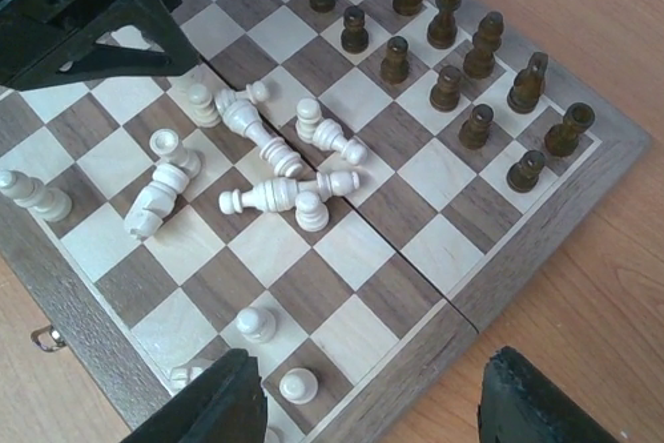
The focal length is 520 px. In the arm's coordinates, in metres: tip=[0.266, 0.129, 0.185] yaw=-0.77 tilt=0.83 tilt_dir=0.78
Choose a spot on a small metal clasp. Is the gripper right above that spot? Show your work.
Small metal clasp: at (59, 342)
Where the gripper would land: (366, 391)
Gap right in the image: about -0.151 m
Gap up in the image: about 0.021 m
Image right, in the arm's axes = (cos(yaw), sin(yaw)) = (cos(-0.77), sin(-0.77)) = (0.718, -0.696)
Image up, in the arm's axes = (-sin(yaw), cos(yaw)) = (0.696, 0.718)
Move = gap right * image right + gap up * image up = -0.151 * (0.718, -0.696) + 0.021 * (0.696, 0.718) = (-0.094, 0.120) m
New position = tip + move = (0.266, 0.129) + (-0.094, 0.120) = (0.172, 0.249) m
Distance to move = sqrt((-0.094)^2 + 0.120^2) = 0.152 m
Lined up (within 0.02 m)? 0.152 >= 0.02, so no
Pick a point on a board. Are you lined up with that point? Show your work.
Board: at (378, 298)
Where the gripper would land: (366, 391)
Gap right in the image: about 0.006 m
Gap up in the image: about 0.042 m
Image right, in the arm's axes = (cos(yaw), sin(yaw)) = (cos(-0.77), sin(-0.77)) = (0.718, -0.696)
Image up, in the arm's axes = (-sin(yaw), cos(yaw)) = (0.696, 0.718)
Move = gap right * image right + gap up * image up = 0.006 * (0.718, -0.696) + 0.042 * (0.696, 0.718) = (0.034, 0.026) m
New position = tip + move = (0.266, 0.129) + (0.034, 0.026) = (0.300, 0.155) m
Distance to move = sqrt(0.034^2 + 0.026^2) = 0.043 m
Lined up (within 0.02 m)? 0.043 >= 0.02, so no
